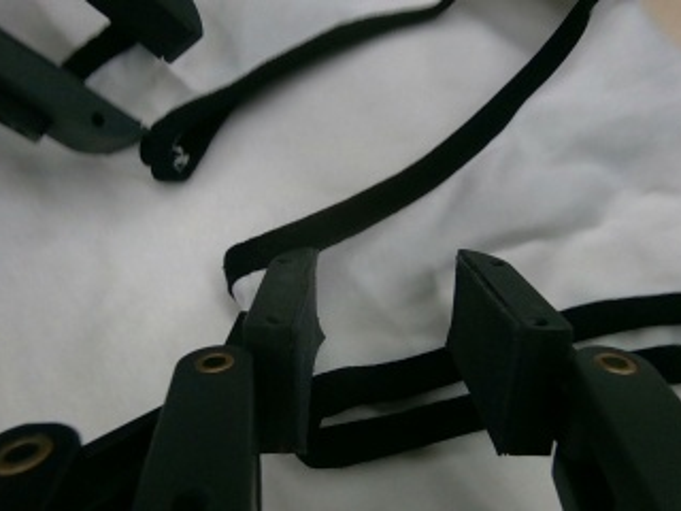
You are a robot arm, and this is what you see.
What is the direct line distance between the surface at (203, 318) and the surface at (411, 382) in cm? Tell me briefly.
Looks like 4.7 cm.
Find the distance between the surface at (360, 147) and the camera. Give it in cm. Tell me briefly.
Depth: 13.8 cm.
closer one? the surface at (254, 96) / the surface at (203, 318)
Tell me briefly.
The surface at (203, 318) is in front.
